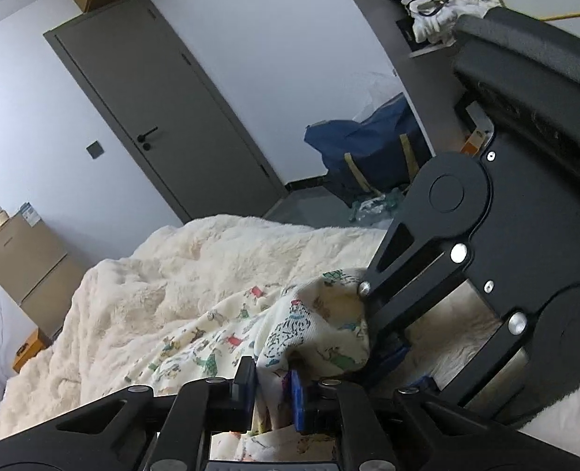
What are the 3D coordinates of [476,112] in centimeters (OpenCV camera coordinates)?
(72.3, -50.2, 118.2)

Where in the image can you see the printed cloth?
(210,340)

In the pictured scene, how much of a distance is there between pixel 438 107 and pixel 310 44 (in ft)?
2.887

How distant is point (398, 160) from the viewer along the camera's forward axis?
1277mm

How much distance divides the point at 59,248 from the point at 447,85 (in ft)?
5.931

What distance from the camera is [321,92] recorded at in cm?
185.0

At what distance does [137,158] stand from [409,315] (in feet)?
7.114

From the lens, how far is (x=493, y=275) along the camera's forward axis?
0.126 m

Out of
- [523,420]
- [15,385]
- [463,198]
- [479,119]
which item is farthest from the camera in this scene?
[479,119]

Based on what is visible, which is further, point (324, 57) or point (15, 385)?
point (324, 57)

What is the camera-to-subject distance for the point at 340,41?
5.092 feet

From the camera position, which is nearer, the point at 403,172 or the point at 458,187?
the point at 458,187

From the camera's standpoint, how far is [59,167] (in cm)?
173.5

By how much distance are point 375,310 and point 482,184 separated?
0.263 feet

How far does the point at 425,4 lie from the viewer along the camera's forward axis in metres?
0.848

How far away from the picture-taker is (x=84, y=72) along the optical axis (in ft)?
5.840

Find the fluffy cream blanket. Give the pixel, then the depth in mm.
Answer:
(173, 261), 820 mm

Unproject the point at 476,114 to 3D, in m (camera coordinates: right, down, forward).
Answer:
(0.723, -0.494, 1.183)

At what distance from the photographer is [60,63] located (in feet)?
5.539
